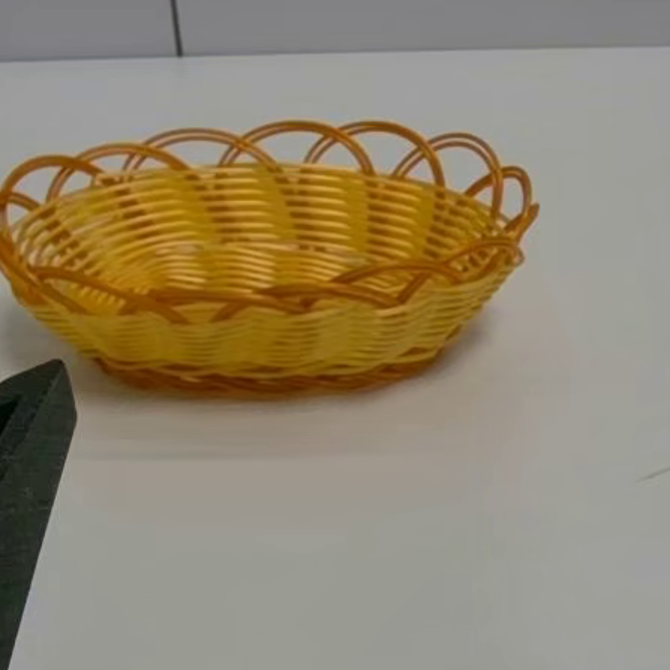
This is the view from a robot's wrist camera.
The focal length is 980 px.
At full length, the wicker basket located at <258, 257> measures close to 16 cm.
